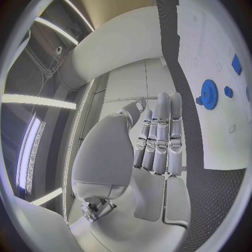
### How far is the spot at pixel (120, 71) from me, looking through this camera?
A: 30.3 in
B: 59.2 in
B

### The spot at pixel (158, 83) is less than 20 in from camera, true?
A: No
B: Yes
A

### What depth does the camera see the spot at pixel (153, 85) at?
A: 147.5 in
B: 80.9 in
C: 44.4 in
C

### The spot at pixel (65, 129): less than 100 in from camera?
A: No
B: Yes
B

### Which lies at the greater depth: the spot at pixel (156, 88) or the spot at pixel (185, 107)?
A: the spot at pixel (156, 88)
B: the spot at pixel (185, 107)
A

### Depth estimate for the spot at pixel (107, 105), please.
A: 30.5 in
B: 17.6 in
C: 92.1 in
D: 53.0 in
D

